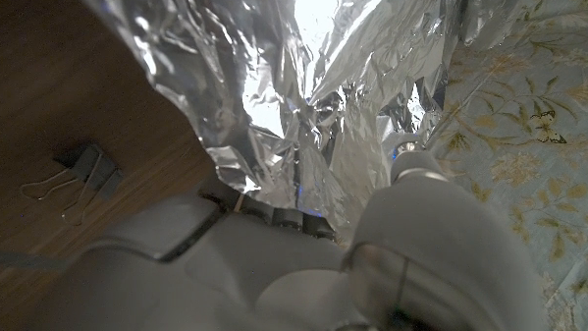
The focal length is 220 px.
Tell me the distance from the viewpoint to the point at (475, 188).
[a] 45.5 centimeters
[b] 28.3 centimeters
a
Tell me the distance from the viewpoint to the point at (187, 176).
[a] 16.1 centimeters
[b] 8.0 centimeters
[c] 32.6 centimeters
c
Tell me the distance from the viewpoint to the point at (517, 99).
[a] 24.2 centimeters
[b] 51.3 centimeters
b
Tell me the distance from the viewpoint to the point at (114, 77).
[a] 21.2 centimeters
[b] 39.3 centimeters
a
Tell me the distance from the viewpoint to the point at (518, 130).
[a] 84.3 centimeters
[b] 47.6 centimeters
b
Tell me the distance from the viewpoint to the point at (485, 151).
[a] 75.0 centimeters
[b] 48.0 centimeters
b
